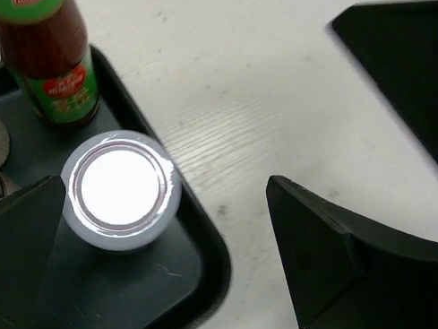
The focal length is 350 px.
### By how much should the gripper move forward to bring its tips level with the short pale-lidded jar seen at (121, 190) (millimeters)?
~11 millimetres

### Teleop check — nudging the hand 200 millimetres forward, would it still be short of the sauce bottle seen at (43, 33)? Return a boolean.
false

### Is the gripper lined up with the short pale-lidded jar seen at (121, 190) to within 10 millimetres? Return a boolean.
false

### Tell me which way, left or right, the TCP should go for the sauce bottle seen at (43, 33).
left

